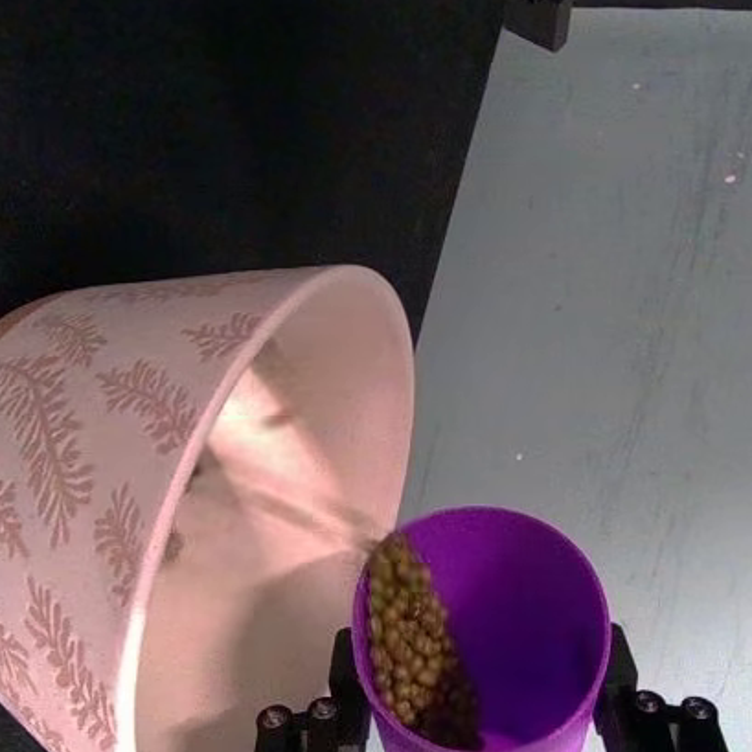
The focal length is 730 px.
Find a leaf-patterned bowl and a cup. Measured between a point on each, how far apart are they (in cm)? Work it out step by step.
Leaf-patterned bowl: pixel (146, 488), depth ≈ 11.7 cm
Cup: pixel (523, 596), depth ≈ 16.4 cm
Offset across the image ≈ 7.4 cm
Depth offset = 16.4 - 11.7 = 4.7 cm
Distance = √(offset across the image² + depth offset²) = √(7.4² + 4.7²) = 8.8 cm
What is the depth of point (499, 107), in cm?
79.4
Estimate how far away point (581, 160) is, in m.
0.763
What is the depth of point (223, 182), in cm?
23.6
